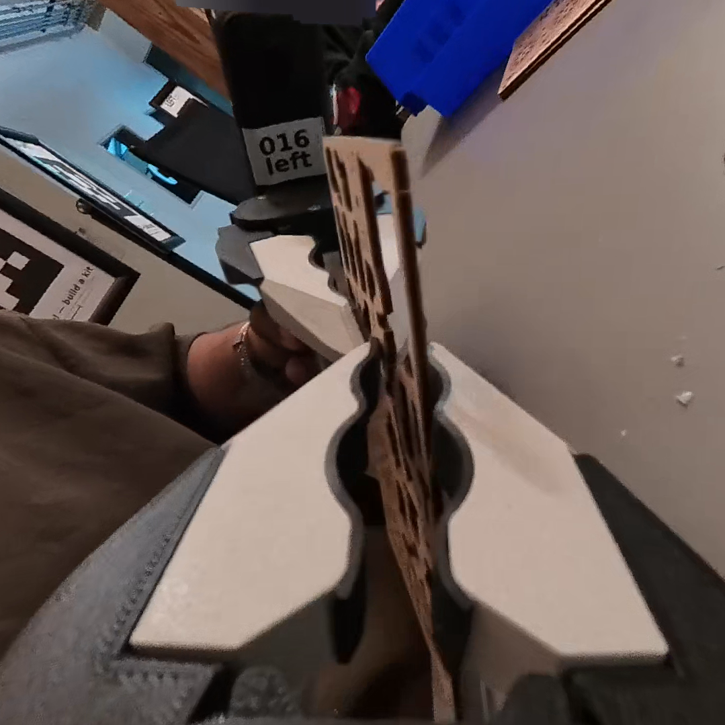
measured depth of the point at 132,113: 208.0 in
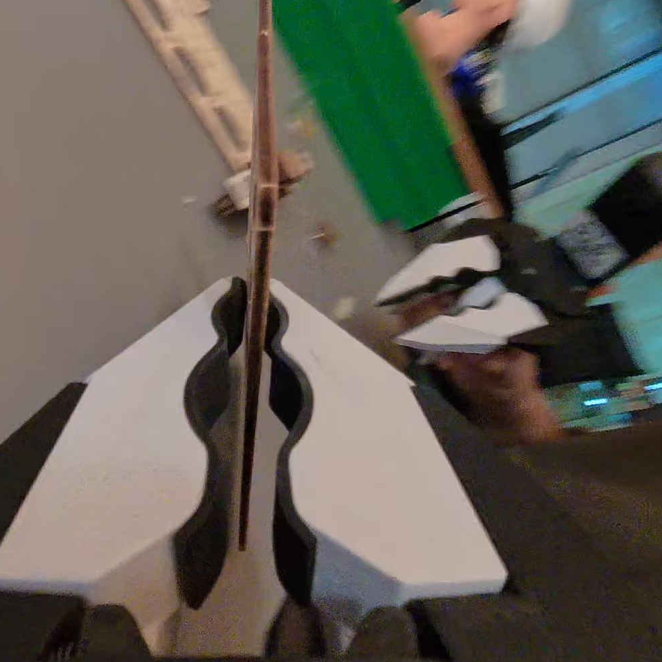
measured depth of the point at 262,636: 8.3 in
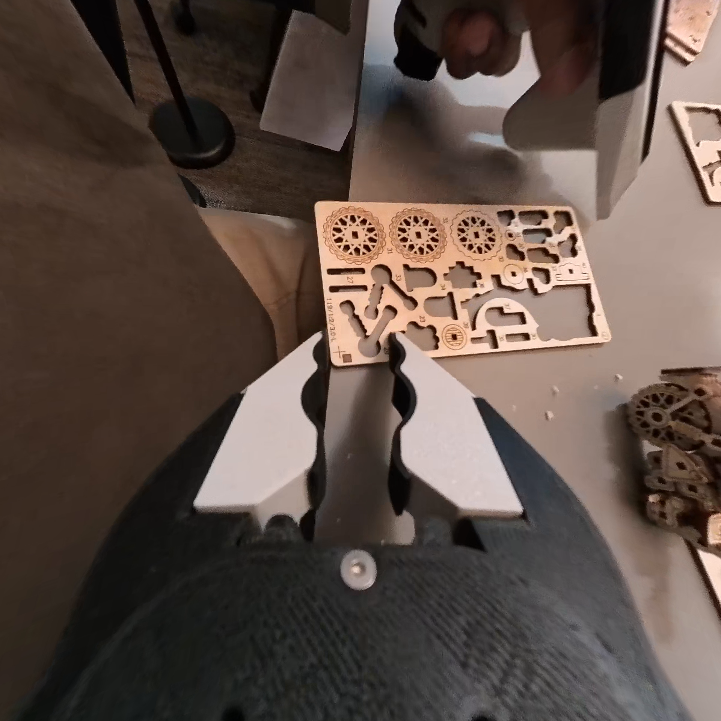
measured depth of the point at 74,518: 3.8 in
